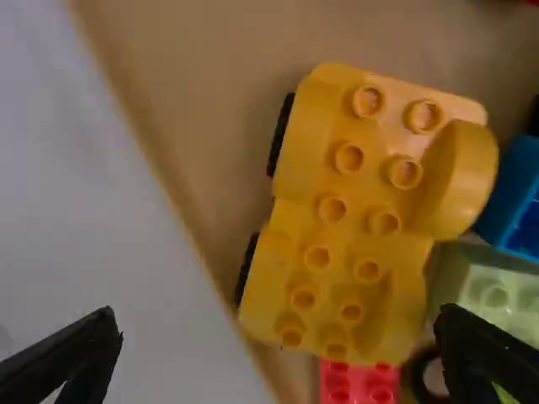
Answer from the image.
which direction should the robot hand go, and how much, to face the tray at (194, 50) straight on
(A) right 3 centimetres / up 7 centimetres
(B) left 3 centimetres / up 7 centimetres
(C) left 3 centimetres / down 7 centimetres
(D) right 3 centimetres / down 7 centimetres
Answer: (B)
So how far away from us is the tray at (194, 50) in this picture?
(A) 12 centimetres
(B) 8 centimetres
Answer: (A)
